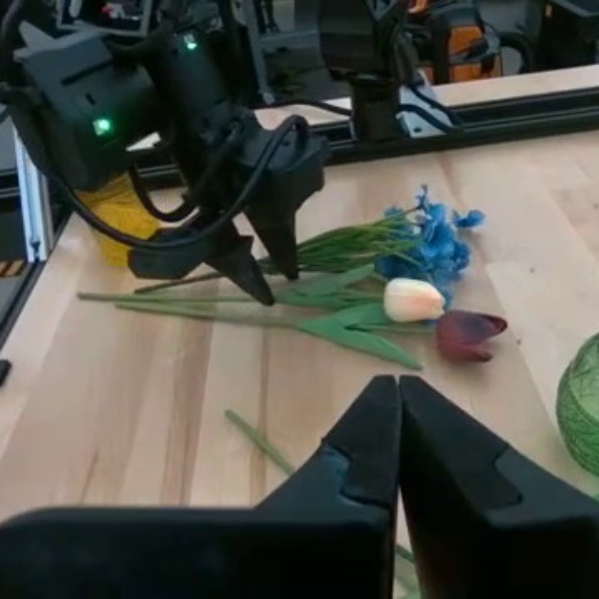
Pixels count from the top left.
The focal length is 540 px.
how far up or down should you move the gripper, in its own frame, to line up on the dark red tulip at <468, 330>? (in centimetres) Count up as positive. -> -9.8
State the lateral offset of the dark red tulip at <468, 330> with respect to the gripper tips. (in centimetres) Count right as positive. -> +7.3
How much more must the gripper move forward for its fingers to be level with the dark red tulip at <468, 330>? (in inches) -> 10.2
